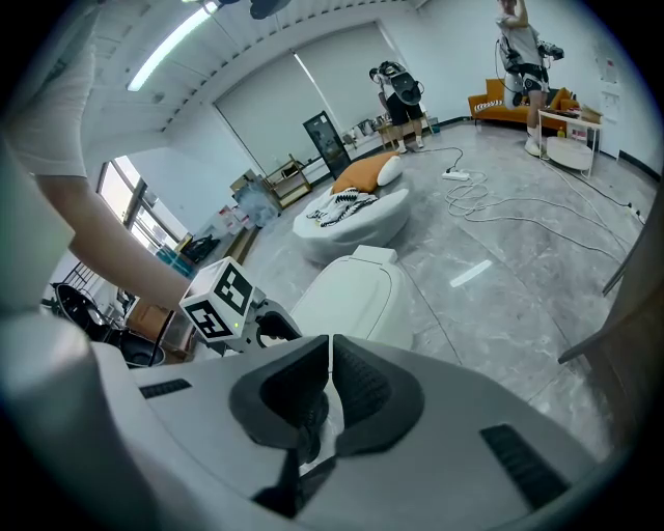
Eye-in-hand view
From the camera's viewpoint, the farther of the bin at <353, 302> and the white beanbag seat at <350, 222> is the white beanbag seat.
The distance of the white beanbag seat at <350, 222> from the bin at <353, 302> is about 1.9 feet.
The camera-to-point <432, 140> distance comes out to 6.2 feet.
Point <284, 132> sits 7.9 feet from the camera.
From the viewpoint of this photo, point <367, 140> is 8.2 feet away.
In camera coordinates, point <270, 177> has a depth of 8.9 feet.
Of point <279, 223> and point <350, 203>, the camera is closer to point <350, 203>.
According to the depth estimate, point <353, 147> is 8.4 feet from the camera.
